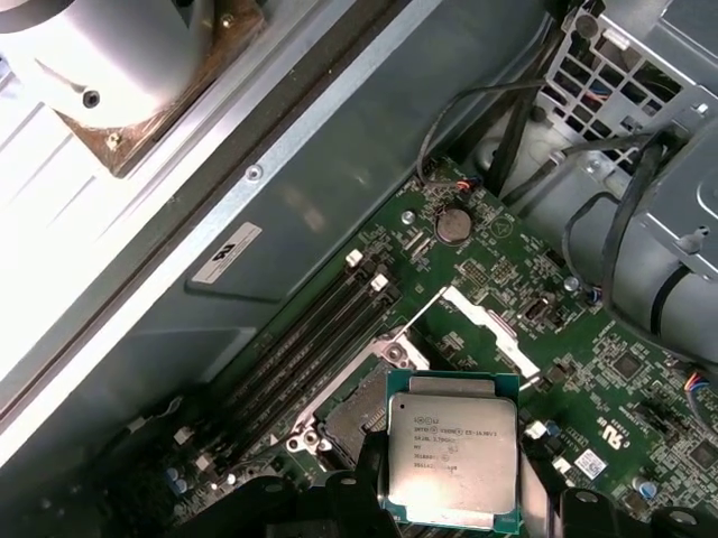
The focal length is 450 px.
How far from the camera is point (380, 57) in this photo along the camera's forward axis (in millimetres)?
123

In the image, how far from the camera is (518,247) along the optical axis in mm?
257

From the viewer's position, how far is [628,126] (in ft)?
0.73

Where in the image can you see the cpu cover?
(486, 323)

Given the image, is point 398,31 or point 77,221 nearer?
point 398,31

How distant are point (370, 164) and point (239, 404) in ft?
0.55

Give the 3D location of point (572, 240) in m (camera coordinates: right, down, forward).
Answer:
(0.129, -0.022, 0.264)

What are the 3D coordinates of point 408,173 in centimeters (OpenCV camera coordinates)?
(3.1, -6.2, 26.6)

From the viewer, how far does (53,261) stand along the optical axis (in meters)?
0.33

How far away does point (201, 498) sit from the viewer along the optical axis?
0.895ft

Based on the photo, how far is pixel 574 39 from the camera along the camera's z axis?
0.20 meters

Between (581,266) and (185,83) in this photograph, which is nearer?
(581,266)

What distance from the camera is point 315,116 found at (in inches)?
4.90

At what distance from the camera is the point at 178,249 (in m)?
0.13

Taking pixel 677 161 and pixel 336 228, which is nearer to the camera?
pixel 677 161

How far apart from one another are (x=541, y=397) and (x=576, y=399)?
0.02 metres

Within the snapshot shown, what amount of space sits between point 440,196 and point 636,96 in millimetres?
107

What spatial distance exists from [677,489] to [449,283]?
0.16m
